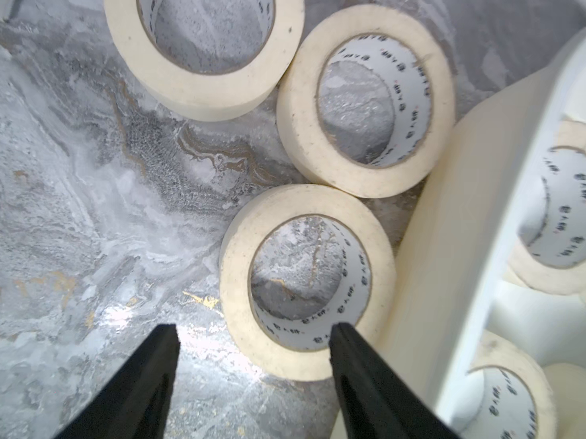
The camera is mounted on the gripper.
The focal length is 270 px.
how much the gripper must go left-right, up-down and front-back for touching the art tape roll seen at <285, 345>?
0.8 inches to the right, then 2.7 inches down, then 1.8 inches forward
